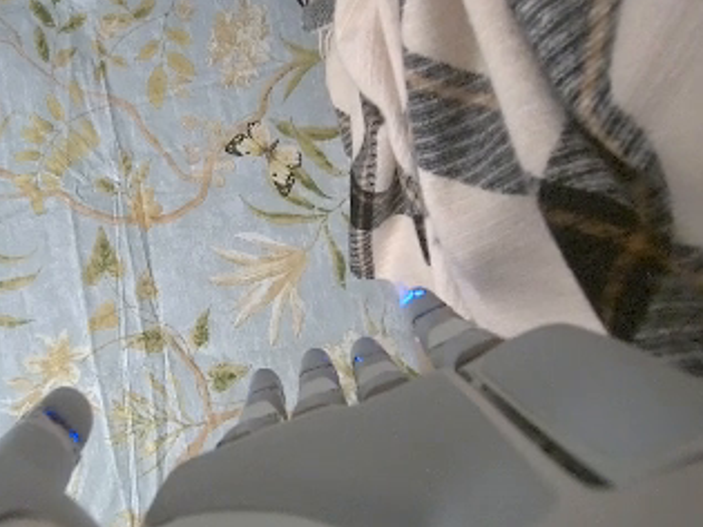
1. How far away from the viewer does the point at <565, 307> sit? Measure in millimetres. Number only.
178
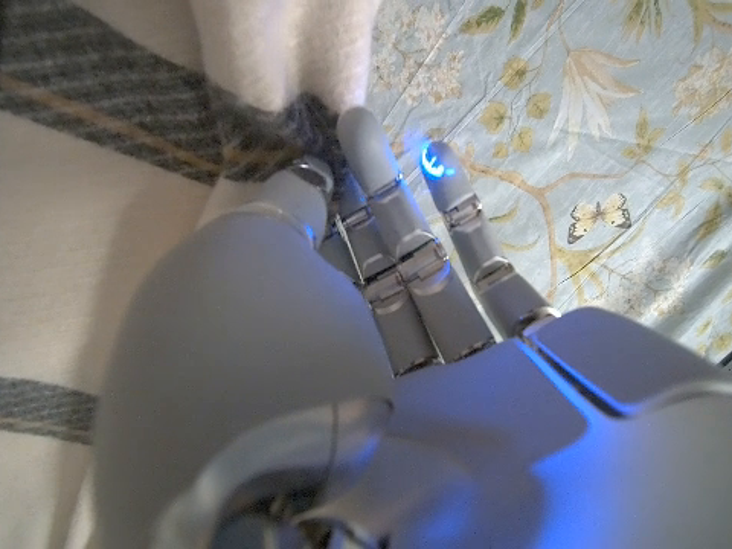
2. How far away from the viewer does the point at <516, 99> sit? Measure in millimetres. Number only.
392
